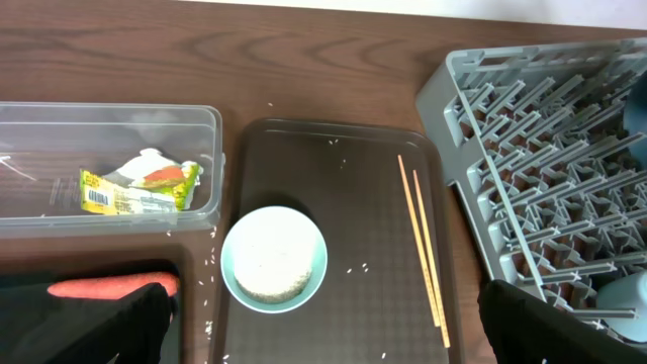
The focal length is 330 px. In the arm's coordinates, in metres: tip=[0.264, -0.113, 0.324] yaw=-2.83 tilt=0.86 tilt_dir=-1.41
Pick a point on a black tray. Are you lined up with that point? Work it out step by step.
Black tray: at (317, 167)
Where the gripper would land if lowered straight down: (279, 312)
Error right in the image ≈ 0.045 m
Error up in the image ≈ 0.196 m
Image right, in the arm's axes = (cos(yaw), sin(yaw)) = (cos(-2.83), sin(-2.83)) = (-0.952, -0.307)
Image up, in the arm's axes = (-sin(yaw), cos(yaw)) = (0.307, -0.952)
Move = error right × image right + error up × image up = 0.045 × (-0.952, -0.307) + 0.196 × (0.307, -0.952) = (0.017, -0.200) m
Goal = tip + move = (0.264, -0.113) + (0.017, -0.200) = (0.281, -0.313) m
Distance to move = √(0.017² + (-0.200)²) = 0.201 m
Lined up (within 0.02 m)? 0.201 ≥ 0.02, so no
